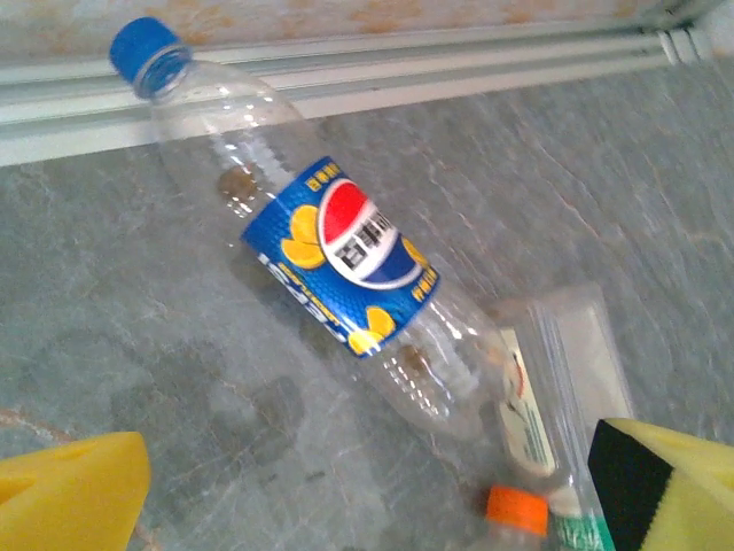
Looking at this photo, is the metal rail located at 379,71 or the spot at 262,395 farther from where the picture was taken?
The metal rail located at 379,71
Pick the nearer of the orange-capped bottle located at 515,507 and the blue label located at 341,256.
The blue label
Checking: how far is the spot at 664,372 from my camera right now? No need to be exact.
321 mm
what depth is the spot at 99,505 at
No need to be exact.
80 mm
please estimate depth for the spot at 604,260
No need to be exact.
319 mm
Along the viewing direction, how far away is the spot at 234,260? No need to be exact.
229 mm
